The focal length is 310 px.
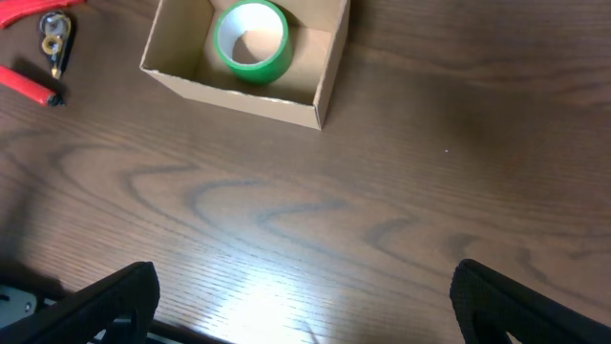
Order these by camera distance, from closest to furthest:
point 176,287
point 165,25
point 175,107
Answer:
point 165,25, point 176,287, point 175,107

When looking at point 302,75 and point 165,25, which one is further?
point 302,75

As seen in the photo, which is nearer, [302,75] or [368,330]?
[368,330]

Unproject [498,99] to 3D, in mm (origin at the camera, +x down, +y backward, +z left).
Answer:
(-86, -373, -238)

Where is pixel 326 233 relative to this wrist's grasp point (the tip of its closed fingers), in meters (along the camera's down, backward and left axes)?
(0.042, -0.284, -0.030)

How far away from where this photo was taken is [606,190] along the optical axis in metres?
0.35

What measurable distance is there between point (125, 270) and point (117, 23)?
1.588 ft

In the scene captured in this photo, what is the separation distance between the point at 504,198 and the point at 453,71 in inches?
6.49

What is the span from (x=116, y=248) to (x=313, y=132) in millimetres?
301

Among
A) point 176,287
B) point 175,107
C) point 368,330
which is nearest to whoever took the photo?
point 368,330

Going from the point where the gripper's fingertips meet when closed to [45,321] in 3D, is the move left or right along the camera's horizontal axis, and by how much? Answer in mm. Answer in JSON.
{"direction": "left", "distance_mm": 49}

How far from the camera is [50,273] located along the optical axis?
0.41 metres

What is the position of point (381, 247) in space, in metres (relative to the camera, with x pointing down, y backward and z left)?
(0.092, -0.370, -0.094)

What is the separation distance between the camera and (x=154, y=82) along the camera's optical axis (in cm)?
42.6

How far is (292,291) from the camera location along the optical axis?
0.38 m

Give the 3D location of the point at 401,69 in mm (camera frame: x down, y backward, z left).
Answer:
(-128, -390, -125)

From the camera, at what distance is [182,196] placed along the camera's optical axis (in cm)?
40.4

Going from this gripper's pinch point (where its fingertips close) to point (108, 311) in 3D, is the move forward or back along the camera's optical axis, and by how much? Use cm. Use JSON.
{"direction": "back", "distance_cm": 2.2}

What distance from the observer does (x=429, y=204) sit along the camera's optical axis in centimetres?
36.9

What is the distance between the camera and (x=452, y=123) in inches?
14.81

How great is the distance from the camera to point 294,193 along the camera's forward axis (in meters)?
0.39

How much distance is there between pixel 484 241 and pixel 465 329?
0.32m

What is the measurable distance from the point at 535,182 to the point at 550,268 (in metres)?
0.10

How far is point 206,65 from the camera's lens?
0.42 m

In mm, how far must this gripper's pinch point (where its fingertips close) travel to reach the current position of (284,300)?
307

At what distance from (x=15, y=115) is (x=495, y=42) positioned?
663 mm

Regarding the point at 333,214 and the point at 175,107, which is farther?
the point at 175,107
